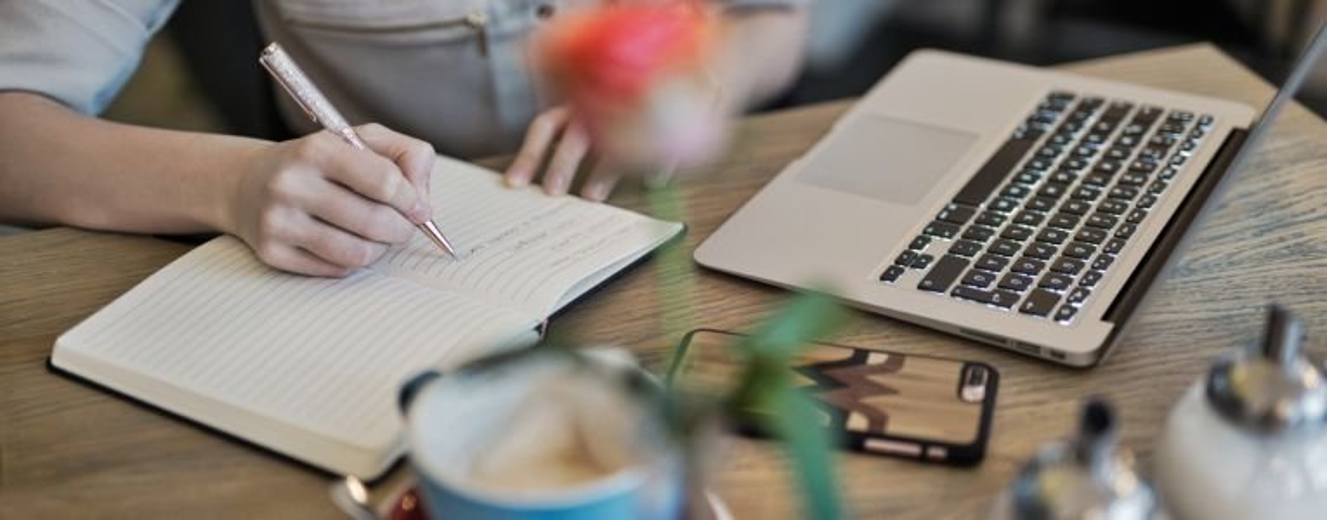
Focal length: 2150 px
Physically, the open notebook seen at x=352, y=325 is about 26.5 cm in length.
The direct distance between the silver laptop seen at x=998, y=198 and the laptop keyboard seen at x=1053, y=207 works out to 2.6 cm.
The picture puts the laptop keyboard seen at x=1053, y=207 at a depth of 95.2 cm.
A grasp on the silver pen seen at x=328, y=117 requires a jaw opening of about 0.9 cm.
